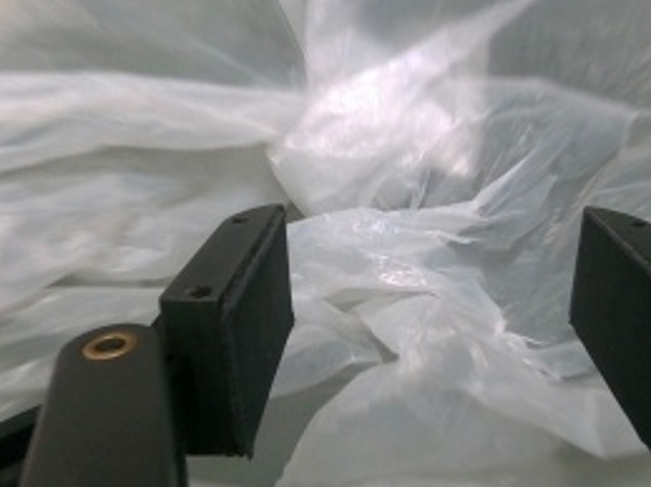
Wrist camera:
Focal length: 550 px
(1) Please tell me the depth of the surface at column 154, row 445 as seen from the camera. Measure in mm. Roughly is fine.
Solution: 60 millimeters
(2) Measure the surface at column 182, row 352 to the surface at column 74, row 380, straight line. Measure in mm. Roughly is fine.
Solution: 14 millimeters
(3) Would you say the surface at column 260, row 317 is behind the surface at column 74, row 380, depth-wise, from the camera's view?
Solution: yep
(4) How much is the distance from the surface at column 245, row 284 to the surface at column 596, row 305 in mm? Roughly is fine.
Solution: 64 millimeters
(5) How far apart, point to point, are the surface at column 154, row 445 and the surface at column 184, row 330 in mm? Roughly is fine.
Solution: 22 millimeters
(6) How far back from the lens is the surface at column 596, row 305 in mm? Roughly is fine.
Solution: 97 millimeters
